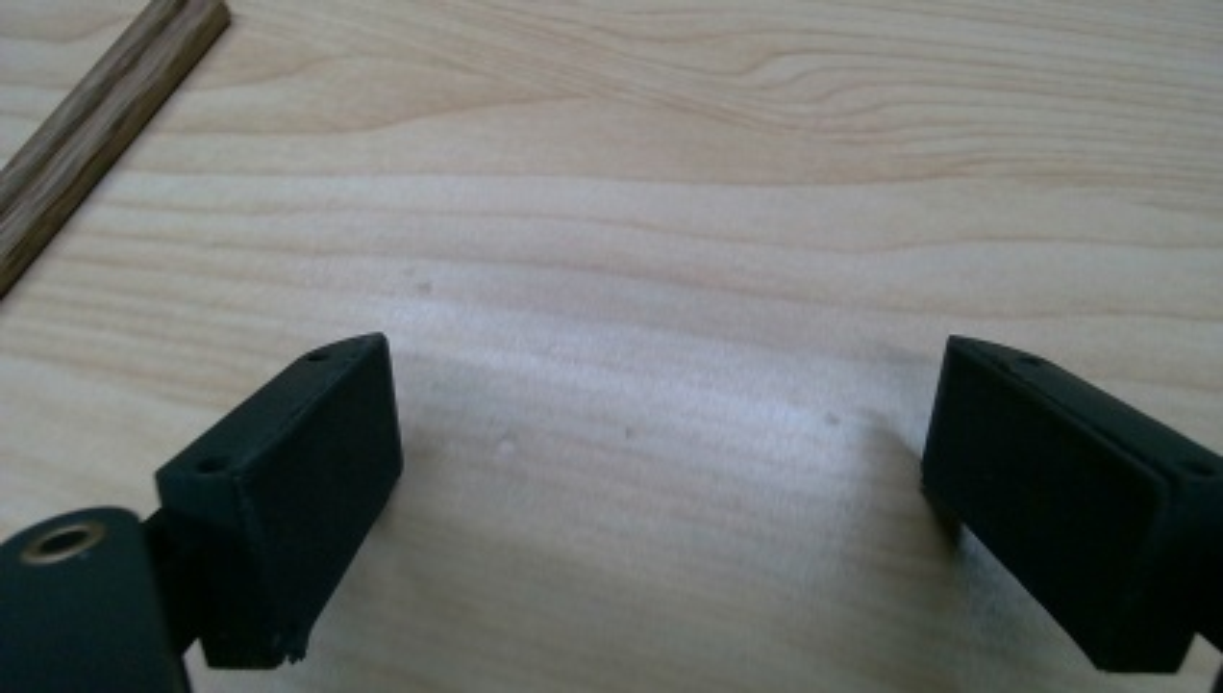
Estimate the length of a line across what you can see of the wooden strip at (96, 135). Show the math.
Physical size ≈ 1.6 cm
Edge pixels: (58, 103), (120, 155)
Apparent size = √((120 − 58)² + (155 − 103)²) = 81 px
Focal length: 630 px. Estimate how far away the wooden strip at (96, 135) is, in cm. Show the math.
Distance from the camera = focal length × physical size / apparent size = 630 × 1.6 / 81 = 12.4 cm
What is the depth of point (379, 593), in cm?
9.1
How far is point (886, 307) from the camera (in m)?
0.114
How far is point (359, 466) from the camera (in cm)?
7.8
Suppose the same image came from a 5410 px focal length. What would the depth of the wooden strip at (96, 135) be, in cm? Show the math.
Distance from the camera = focal length × physical size / apparent size = 5410 × 1.6 / 81 = 106.9 cm
